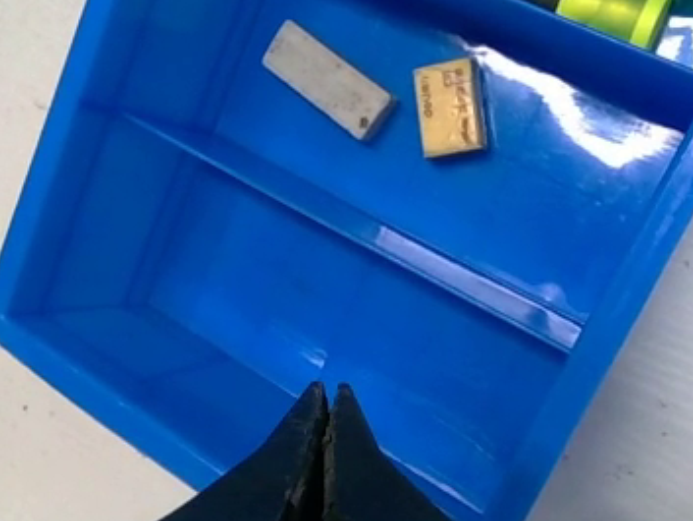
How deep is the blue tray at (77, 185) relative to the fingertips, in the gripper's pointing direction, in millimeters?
That'd be 126 millimeters.
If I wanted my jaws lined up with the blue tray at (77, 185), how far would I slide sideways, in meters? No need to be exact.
That's 0.10 meters to the left.
